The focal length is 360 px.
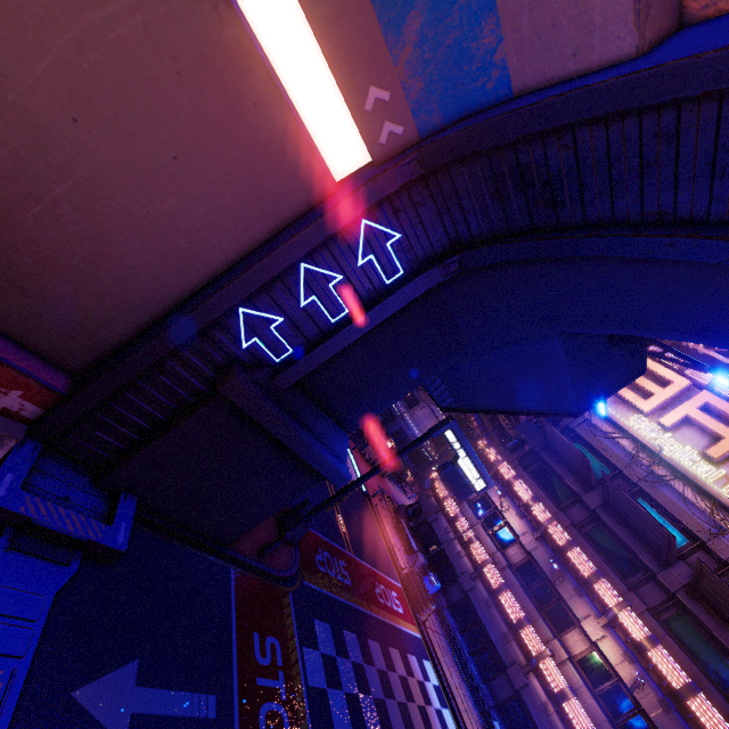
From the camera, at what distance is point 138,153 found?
18.5 feet

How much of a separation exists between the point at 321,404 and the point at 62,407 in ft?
16.4

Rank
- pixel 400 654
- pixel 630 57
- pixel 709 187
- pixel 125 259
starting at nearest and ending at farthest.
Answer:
pixel 630 57 → pixel 709 187 → pixel 125 259 → pixel 400 654

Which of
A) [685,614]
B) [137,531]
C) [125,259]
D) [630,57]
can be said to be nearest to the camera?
[630,57]

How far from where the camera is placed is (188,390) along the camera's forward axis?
24.5ft

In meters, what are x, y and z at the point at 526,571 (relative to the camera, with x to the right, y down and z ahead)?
(10.11, 12.88, 22.70)

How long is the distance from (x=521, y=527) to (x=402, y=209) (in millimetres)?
23656

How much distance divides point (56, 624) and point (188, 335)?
16.4 feet

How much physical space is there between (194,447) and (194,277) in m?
3.57

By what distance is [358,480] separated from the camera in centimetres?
1295

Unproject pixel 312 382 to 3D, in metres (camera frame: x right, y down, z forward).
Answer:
(-1.20, 0.41, 8.45)

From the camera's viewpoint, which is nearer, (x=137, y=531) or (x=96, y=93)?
(x=96, y=93)

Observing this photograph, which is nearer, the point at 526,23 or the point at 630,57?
the point at 630,57

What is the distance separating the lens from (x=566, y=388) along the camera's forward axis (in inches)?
448

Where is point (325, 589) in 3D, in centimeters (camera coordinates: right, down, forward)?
(-145, 830, 1345)

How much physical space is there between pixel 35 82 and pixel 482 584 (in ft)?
91.0

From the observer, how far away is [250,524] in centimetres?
970

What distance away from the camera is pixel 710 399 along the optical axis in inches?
854

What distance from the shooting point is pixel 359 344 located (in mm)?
8305

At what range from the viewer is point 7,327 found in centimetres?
633

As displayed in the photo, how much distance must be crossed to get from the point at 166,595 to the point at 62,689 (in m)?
2.41

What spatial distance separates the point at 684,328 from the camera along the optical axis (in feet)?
22.2

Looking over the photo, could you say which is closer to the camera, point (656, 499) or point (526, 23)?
point (526, 23)
